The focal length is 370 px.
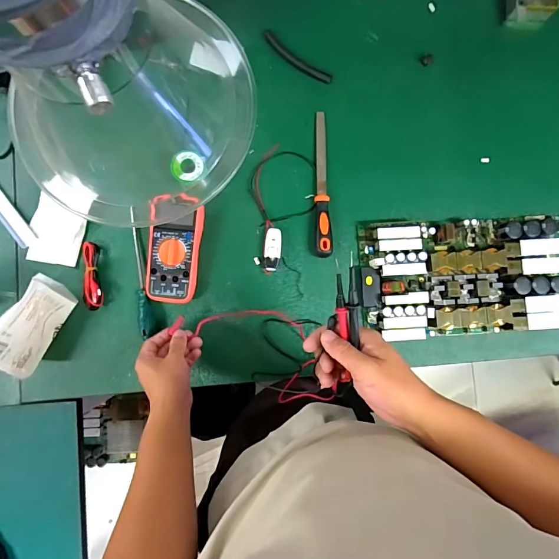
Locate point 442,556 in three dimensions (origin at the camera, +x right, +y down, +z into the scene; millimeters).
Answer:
(102, 174, 232)

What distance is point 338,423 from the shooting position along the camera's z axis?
1.409ft

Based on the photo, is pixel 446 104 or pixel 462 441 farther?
pixel 446 104

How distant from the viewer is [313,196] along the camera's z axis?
64.1 centimetres

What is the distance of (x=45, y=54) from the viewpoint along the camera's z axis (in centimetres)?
19.1

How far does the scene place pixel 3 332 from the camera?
514 millimetres

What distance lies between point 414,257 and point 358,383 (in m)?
0.318

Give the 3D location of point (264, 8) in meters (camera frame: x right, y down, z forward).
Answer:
(-0.026, -0.474, 0.646)

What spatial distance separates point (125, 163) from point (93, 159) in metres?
0.049

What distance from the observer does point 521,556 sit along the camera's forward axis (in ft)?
0.731

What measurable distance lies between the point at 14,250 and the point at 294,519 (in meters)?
0.617

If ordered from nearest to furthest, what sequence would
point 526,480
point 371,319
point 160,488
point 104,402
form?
point 526,480, point 160,488, point 371,319, point 104,402

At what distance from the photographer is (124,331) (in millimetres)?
624

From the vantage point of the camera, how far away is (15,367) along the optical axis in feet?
1.794

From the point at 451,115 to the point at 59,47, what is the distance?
0.665m

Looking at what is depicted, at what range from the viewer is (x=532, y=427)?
135.1 centimetres

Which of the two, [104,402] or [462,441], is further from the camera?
[104,402]

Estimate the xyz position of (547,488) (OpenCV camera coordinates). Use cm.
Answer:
(22.4, 17.5, 30.9)

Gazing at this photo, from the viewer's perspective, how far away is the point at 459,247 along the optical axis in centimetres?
63.8

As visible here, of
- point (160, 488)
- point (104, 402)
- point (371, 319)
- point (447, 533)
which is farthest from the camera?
point (104, 402)

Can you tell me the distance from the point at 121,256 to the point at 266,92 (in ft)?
1.242

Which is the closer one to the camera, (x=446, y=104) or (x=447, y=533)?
(x=447, y=533)

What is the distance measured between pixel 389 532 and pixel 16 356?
1.785 feet
